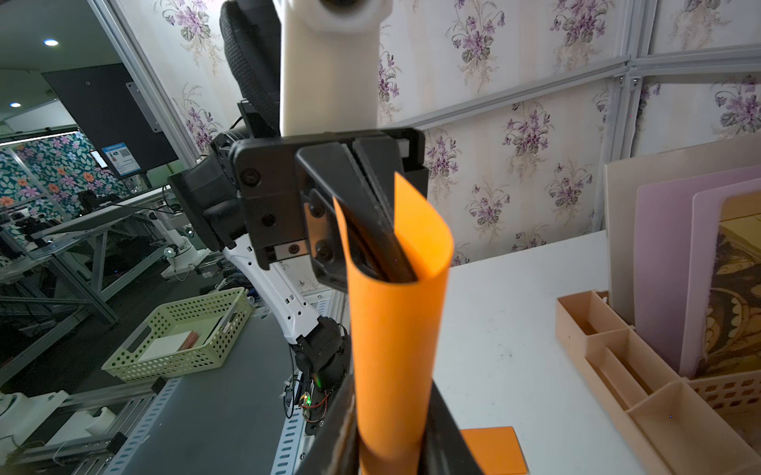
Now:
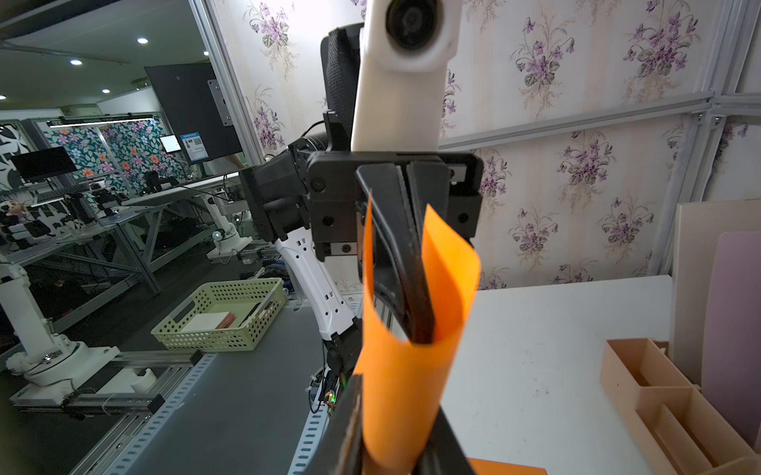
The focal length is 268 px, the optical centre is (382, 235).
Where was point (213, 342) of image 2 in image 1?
[176, 365]
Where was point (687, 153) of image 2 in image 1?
[613, 115]
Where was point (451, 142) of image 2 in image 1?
[399, 126]
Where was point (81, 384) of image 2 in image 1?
[25, 438]
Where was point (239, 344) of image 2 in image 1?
[205, 363]
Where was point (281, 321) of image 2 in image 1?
[249, 331]
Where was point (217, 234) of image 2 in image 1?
[169, 250]
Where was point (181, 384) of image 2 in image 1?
[144, 416]
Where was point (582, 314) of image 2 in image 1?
[537, 277]
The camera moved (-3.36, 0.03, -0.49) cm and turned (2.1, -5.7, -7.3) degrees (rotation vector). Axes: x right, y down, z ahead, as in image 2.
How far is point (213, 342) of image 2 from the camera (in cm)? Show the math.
Same point in image 1: (176, 365)
Lens distortion: small, but non-square pixels can throw off triangulation
Estimated depth ≈ 71.4 cm
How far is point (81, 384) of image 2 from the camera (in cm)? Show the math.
Same point in image 1: (25, 438)
Lens distortion: small, but non-square pixels can throw off triangulation
Estimated depth ≈ 67.9 cm
